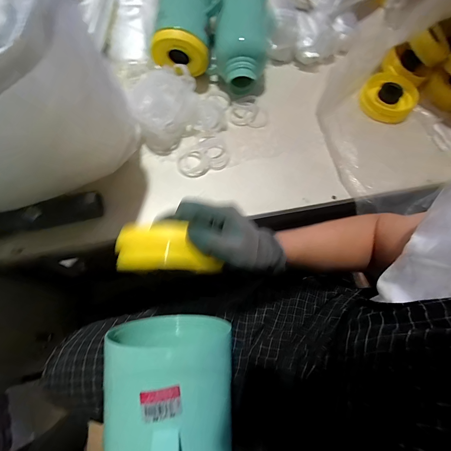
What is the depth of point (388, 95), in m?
0.739
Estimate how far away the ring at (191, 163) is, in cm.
60.2
